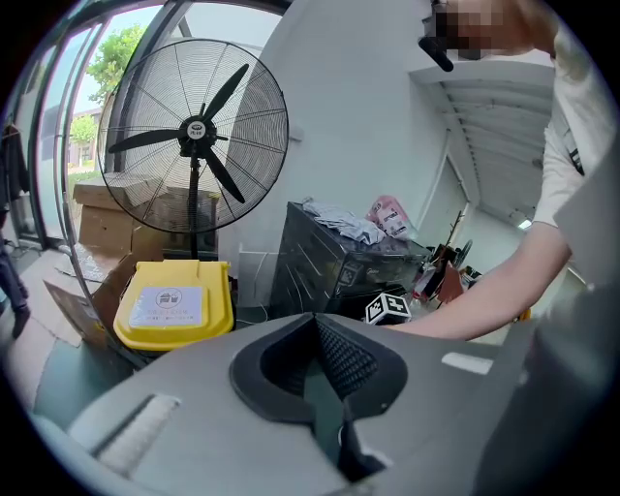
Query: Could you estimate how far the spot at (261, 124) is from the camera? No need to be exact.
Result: 51 cm
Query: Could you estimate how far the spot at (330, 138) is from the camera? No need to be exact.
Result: 85 cm
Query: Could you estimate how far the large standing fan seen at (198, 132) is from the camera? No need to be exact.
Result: 33 cm
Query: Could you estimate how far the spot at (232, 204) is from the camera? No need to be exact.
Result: 60 cm
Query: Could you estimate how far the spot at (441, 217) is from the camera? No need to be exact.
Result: 254 cm
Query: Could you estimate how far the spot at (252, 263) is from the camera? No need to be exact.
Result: 83 cm
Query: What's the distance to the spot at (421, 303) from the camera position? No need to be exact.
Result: 208 cm
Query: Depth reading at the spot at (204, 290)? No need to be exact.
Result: 42 cm
